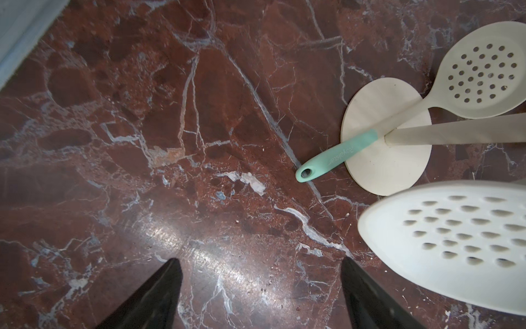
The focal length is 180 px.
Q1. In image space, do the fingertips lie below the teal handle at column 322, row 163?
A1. yes

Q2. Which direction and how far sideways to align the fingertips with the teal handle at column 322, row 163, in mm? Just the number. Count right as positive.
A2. +66

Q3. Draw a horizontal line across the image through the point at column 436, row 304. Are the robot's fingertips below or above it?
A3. above

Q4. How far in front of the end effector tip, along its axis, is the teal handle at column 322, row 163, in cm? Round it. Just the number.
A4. 12

